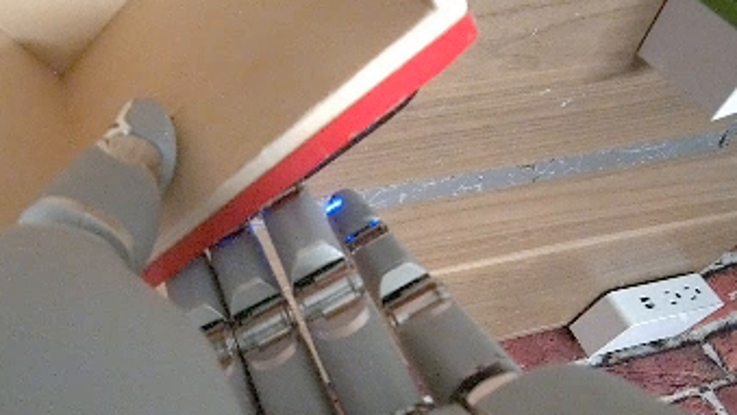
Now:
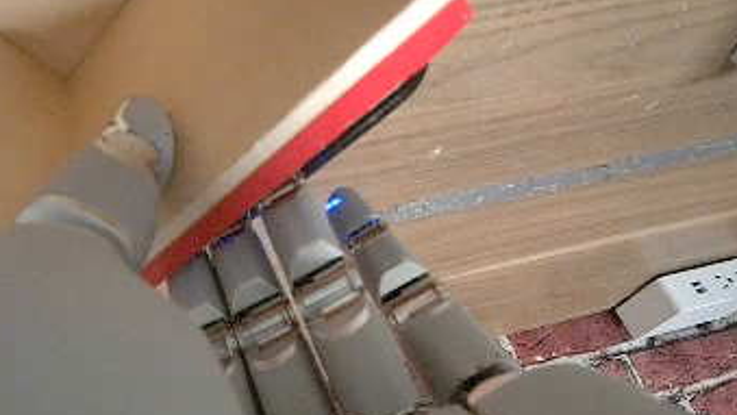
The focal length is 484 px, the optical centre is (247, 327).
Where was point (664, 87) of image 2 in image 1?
[575, 83]
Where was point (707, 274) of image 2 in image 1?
[656, 290]
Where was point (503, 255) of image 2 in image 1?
[440, 261]
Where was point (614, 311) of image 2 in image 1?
[567, 328]
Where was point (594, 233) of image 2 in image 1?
[532, 241]
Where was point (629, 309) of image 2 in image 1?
[582, 326]
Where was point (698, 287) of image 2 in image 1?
[647, 303]
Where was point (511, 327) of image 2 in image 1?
hidden
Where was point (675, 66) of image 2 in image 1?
[582, 59]
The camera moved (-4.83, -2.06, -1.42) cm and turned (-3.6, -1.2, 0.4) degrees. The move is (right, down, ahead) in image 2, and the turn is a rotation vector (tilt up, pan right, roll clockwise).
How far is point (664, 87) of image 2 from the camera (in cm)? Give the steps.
Same point in image 1: (575, 83)
Lens distortion: small, but non-square pixels can throw off triangulation
Depth ≈ 28.6 cm
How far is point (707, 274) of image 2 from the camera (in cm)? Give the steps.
Same point in image 1: (656, 290)
Lens distortion: small
Without the rotation = (656, 290) rotated by (3.6, 1.2, -0.4) degrees = (676, 255)
Parallax in x = 676 - 707 = -31 px
Pixels from centre = 676 - 247 = 429 px
Depth = (focal length · move right - pixels from centre · move ahead) / parallax = (484 · (-4.83) - 429 · (-1.42)) / (-31) = (-2337.72 - (-609.18)) / (-31) = -1728.54 / (-31) = 55.8 cm
